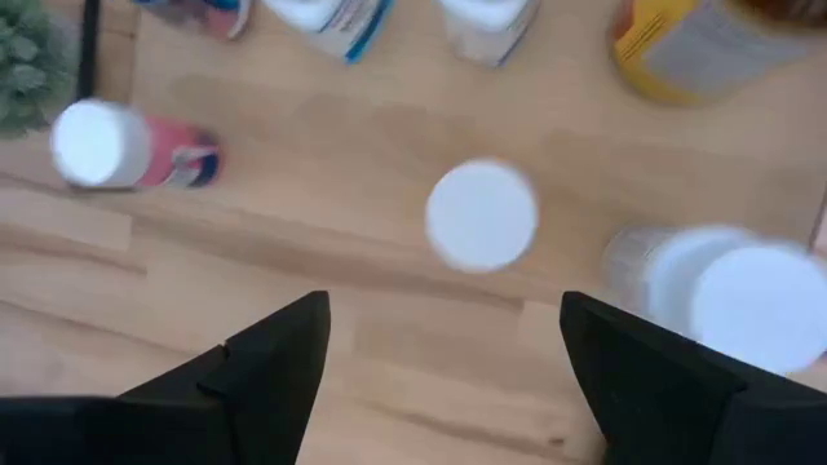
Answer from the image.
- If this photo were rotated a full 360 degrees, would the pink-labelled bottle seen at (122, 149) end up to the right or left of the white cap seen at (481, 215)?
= left
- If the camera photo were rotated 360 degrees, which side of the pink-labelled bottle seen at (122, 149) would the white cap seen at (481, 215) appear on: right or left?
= right
